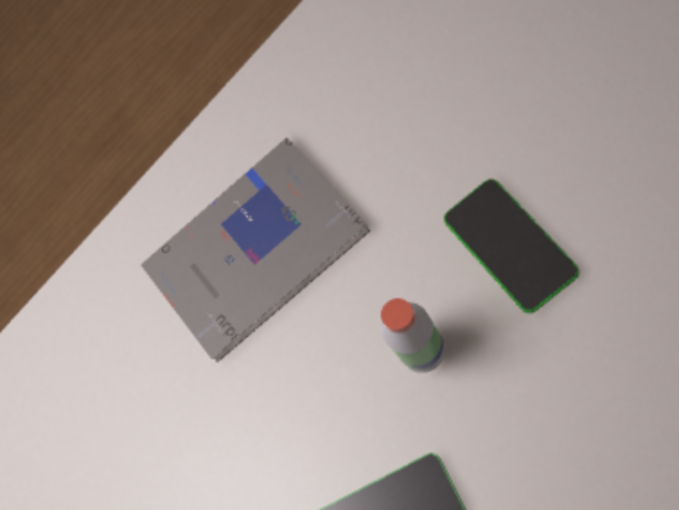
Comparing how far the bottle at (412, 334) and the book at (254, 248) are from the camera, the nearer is the bottle.
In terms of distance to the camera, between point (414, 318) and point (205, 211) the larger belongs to point (205, 211).
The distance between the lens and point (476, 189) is 100.1 centimetres.
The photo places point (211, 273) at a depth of 104.3 centimetres.
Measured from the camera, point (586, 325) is 92.4 centimetres away.
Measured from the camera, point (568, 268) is 94.2 centimetres away.
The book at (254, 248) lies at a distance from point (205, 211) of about 8.1 centimetres.
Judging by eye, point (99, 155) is 199.8 centimetres from the camera.
